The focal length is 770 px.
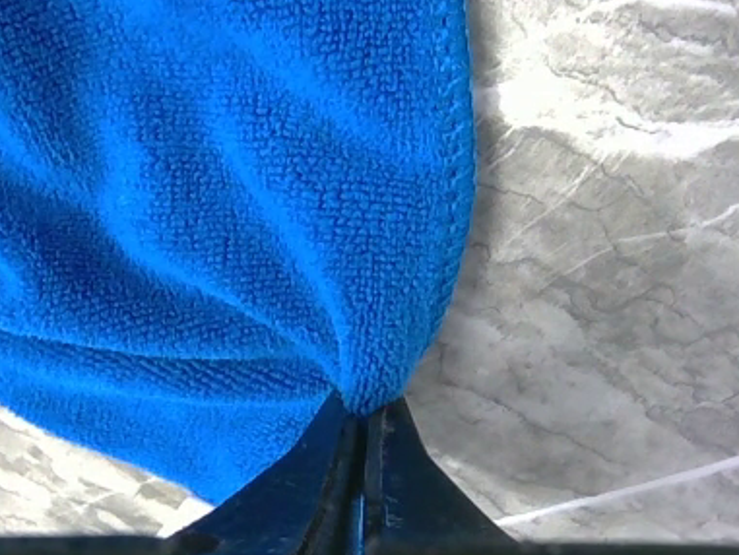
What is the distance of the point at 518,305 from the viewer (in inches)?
5.06

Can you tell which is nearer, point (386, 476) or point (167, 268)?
point (386, 476)

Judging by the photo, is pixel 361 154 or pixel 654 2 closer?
pixel 654 2

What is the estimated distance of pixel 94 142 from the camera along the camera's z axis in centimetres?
13.6

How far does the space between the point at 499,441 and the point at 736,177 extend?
66mm

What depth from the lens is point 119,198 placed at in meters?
0.139

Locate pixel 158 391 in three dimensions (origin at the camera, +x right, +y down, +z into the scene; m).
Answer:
(-0.044, 0.024, 0.158)

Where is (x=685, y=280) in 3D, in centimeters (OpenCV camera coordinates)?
(4.9, 0.0, 11.7)

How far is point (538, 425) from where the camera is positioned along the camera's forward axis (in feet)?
0.463

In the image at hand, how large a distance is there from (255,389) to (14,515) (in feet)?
0.367

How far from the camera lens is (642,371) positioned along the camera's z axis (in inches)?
5.04

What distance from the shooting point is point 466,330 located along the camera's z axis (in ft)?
0.442

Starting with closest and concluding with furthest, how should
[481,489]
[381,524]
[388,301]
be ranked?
[381,524], [388,301], [481,489]

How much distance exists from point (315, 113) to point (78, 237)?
5.7 cm

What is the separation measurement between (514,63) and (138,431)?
11.5 centimetres

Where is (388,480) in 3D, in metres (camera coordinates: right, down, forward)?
(0.002, 0.026, 0.095)

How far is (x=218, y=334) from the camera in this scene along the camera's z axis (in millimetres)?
146

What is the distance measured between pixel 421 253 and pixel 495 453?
49 millimetres

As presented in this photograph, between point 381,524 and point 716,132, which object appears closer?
point 381,524

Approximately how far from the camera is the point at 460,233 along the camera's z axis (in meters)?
0.122

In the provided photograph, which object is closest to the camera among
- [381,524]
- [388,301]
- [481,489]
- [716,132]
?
[381,524]

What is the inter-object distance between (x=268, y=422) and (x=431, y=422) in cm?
3.4

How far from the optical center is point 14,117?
13.5cm
